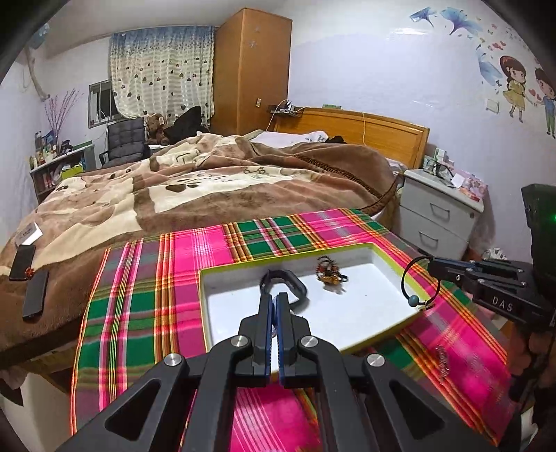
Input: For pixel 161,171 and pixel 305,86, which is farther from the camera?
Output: pixel 305,86
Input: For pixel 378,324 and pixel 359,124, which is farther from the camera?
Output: pixel 359,124
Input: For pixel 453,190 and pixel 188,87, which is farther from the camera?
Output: pixel 188,87
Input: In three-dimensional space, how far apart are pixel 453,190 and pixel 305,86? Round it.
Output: 1.64 m
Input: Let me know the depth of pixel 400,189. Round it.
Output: 0.86 m
